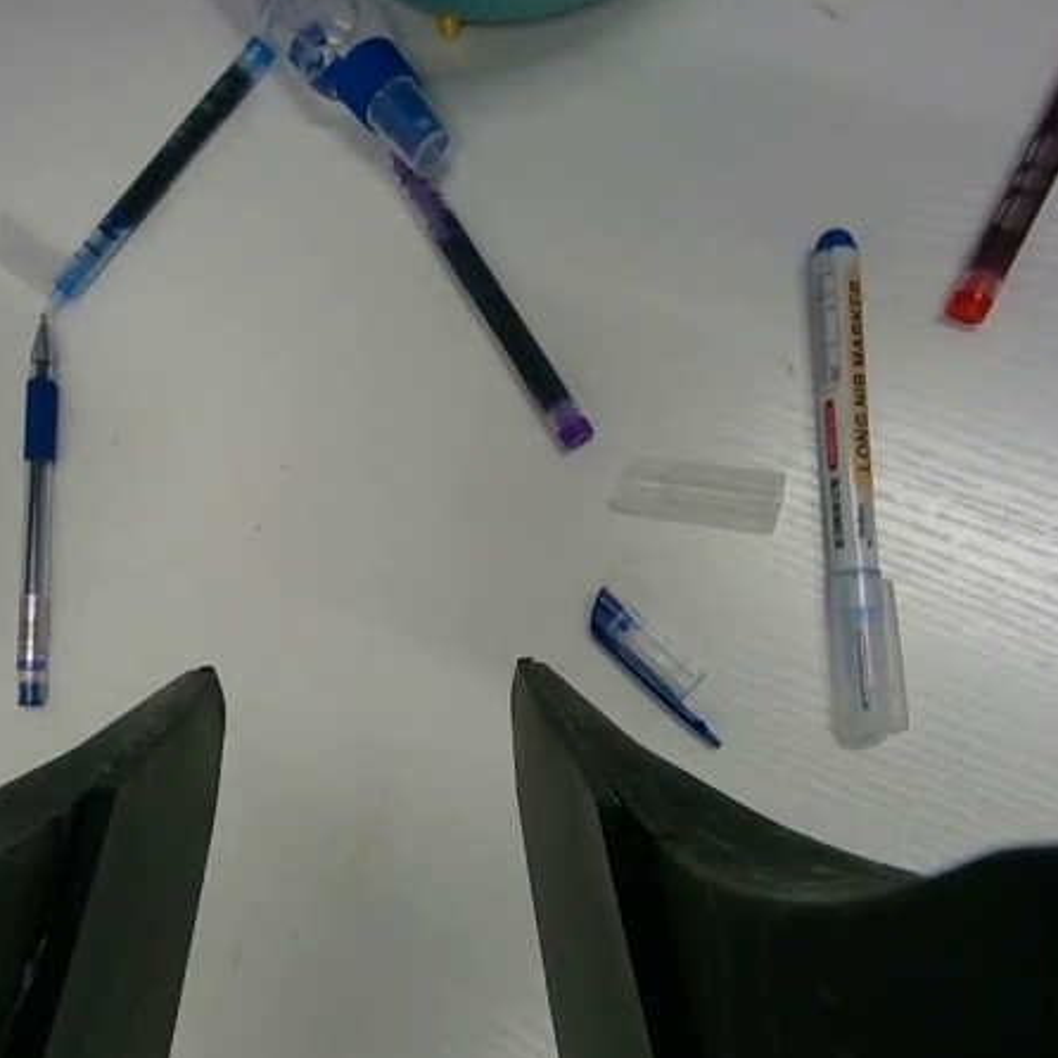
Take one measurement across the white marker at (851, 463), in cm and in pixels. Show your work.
True size ≈ 13.4 cm
Opposite edges: (833, 230), (873, 744)
Apparent size = √((873 − 833)² + (744 − 230)²) = 516 px
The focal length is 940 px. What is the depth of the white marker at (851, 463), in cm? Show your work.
Depth = focal length × true size ÷ apparent size = 940 × 13.4 ÷ 516 = 24.4 cm
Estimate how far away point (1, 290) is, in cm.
34.3
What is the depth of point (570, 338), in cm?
27.3
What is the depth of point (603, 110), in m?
0.280
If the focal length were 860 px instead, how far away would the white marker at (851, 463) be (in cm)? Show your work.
Depth = focal length × true size ÷ apparent size = 860 × 13.4 ÷ 516 = 22.3 cm
